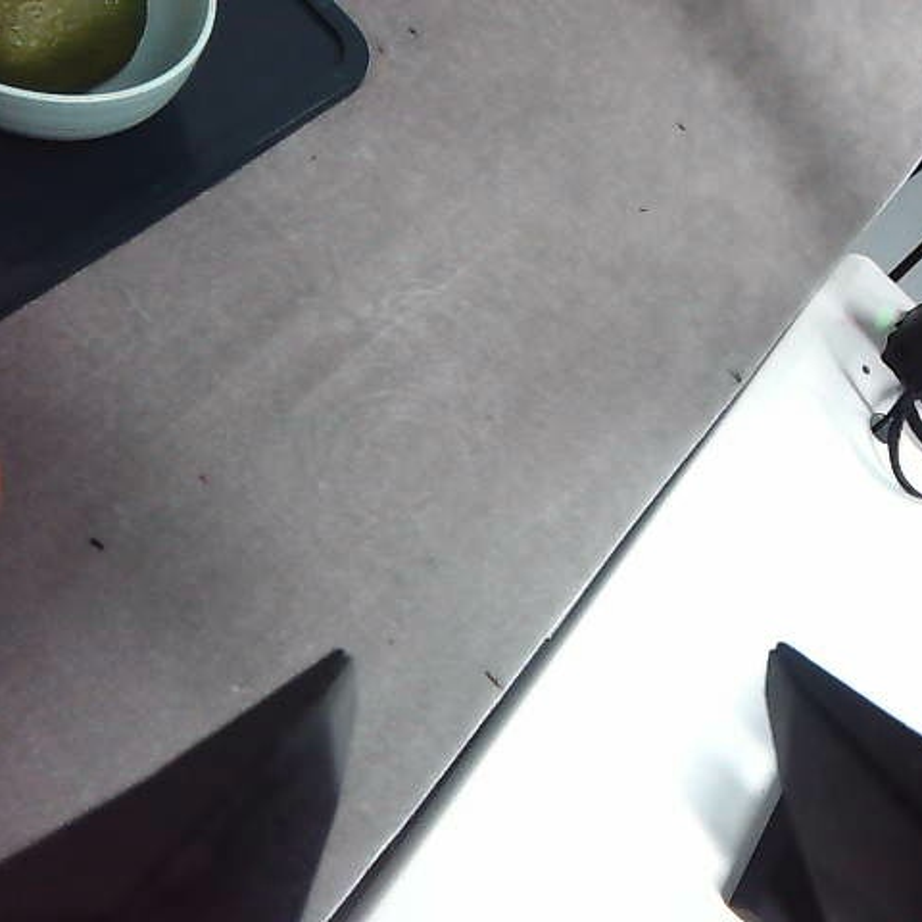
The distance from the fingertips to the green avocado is 354 mm.
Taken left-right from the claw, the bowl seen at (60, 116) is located 185 mm left.
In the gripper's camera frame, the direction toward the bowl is up.
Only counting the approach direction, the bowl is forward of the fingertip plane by 240 mm.
